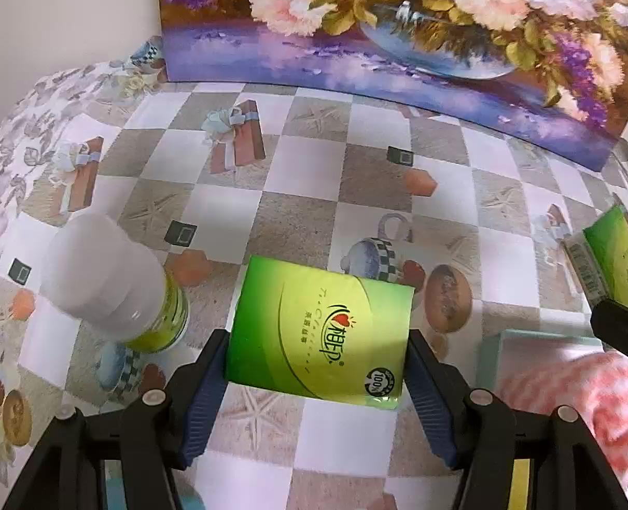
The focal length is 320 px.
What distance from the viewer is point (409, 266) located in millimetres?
231

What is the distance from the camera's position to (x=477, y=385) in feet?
0.624

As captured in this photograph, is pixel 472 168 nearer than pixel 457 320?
No

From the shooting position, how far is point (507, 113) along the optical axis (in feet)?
0.945

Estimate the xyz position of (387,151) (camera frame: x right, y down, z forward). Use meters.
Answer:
(0.068, -0.096, 0.278)

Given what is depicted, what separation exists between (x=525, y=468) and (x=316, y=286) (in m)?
0.186

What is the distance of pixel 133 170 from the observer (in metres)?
0.264

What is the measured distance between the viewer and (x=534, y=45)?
0.711 feet

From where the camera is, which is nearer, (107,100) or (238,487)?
(238,487)

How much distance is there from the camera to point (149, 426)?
0.206 feet

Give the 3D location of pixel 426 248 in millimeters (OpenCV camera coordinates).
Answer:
(87, -5, 237)

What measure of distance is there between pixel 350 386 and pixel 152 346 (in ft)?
0.428

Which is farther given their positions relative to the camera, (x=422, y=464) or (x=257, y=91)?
(x=257, y=91)

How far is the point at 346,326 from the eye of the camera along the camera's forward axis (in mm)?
108

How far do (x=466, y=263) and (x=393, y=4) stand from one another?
25.2cm

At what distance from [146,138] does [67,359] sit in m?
0.227

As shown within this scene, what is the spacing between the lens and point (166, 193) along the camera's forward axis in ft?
0.832

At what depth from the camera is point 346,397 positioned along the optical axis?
0.101 m

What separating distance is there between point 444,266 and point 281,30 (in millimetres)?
278

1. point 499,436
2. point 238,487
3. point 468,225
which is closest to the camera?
point 499,436

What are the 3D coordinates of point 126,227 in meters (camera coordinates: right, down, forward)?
(-0.160, -0.023, 0.237)

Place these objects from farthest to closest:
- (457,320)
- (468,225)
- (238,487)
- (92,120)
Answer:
(92,120) → (468,225) → (457,320) → (238,487)

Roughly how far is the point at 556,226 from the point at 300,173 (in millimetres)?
258
